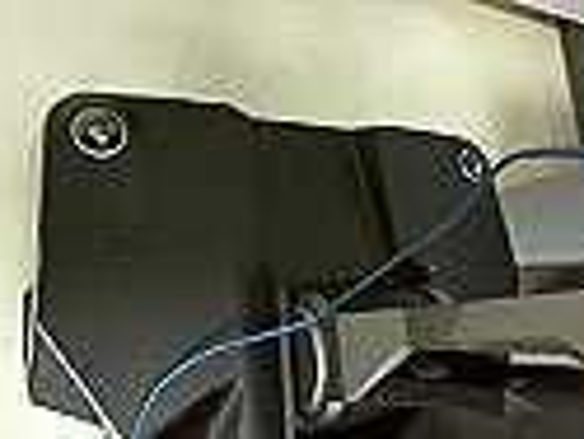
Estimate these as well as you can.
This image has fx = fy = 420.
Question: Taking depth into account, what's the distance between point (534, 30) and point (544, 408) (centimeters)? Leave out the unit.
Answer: 142.8

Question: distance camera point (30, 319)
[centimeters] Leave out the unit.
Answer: 39.0

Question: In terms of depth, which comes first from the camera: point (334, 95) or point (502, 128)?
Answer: point (334, 95)

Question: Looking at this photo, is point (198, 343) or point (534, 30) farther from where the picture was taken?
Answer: point (534, 30)

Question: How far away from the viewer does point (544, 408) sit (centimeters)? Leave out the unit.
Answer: 23.2

